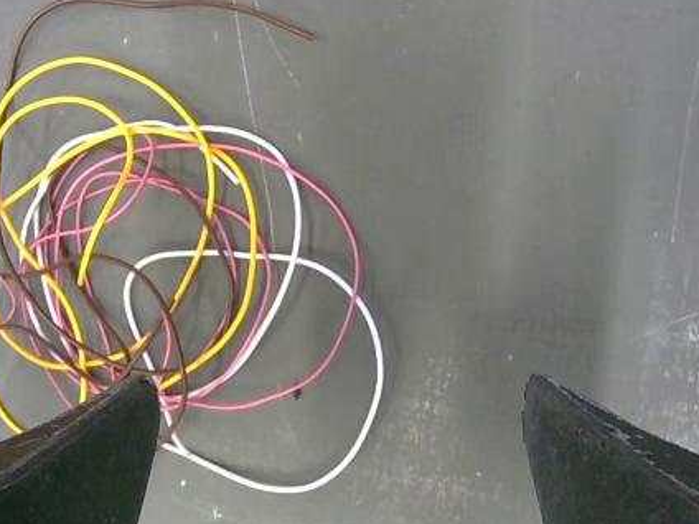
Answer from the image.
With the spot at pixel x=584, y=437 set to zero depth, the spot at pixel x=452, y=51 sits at 9.1 cm.
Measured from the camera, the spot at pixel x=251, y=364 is 22.3 cm away.
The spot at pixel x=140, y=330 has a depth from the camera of 23.6 cm.
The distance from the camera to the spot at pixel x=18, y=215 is 25.3 cm.
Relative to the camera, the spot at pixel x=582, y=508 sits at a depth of 10.9 cm.
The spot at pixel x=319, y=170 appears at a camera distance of 21.4 cm.
